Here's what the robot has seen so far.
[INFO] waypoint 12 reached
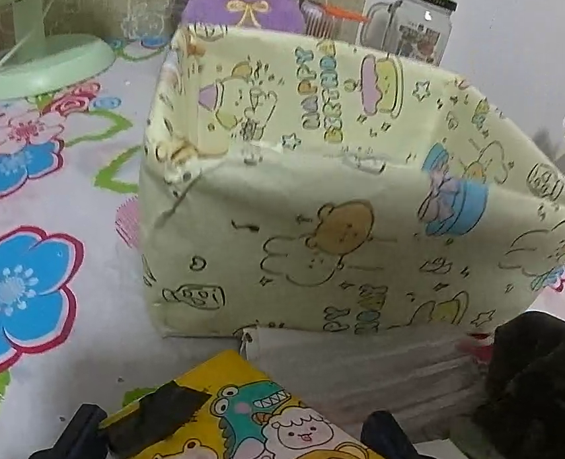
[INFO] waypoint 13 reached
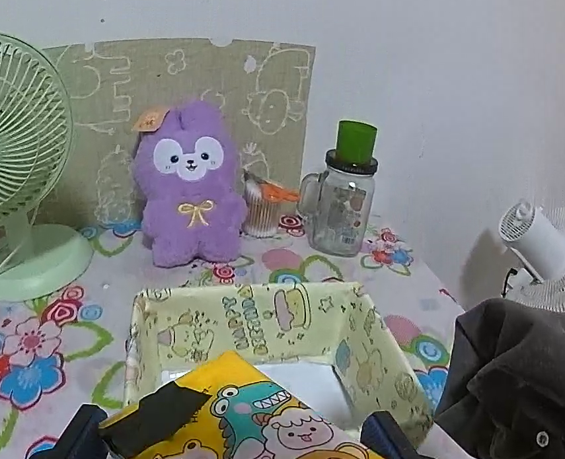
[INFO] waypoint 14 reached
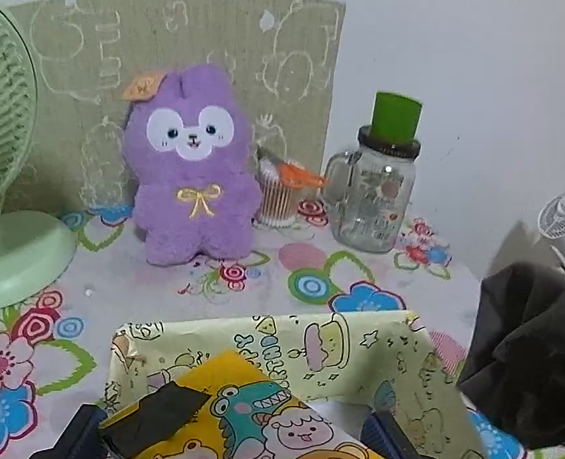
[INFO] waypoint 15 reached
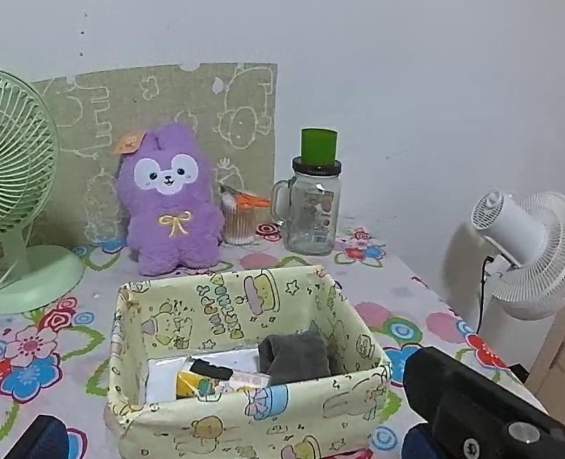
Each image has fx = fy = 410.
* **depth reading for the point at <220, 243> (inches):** 25
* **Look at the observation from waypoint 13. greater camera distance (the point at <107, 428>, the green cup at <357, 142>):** green cup at <357, 142>
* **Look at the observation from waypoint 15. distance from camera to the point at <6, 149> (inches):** 14
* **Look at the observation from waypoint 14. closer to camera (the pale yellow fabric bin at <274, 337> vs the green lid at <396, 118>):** pale yellow fabric bin
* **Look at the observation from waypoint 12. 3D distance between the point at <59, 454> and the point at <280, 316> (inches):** 4
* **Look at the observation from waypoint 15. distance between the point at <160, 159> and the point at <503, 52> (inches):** 30
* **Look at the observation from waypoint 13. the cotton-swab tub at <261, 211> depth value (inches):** 23
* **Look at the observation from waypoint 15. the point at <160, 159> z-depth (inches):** 22
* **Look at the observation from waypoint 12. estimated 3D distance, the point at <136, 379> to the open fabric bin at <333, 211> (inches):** 4
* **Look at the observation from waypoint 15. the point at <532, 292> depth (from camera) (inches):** 28
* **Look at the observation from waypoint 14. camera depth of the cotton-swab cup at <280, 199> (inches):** 19
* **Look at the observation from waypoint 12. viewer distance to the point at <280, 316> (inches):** 6
